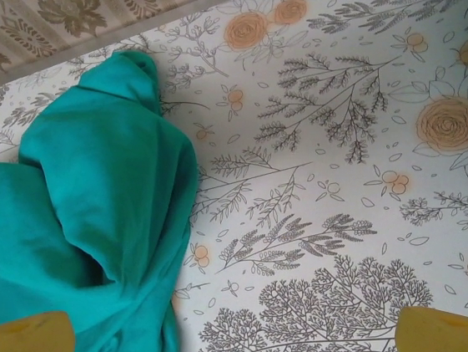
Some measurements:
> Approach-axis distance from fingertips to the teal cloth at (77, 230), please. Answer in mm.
82 mm.
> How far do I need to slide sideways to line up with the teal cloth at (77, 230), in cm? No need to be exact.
8 cm left.
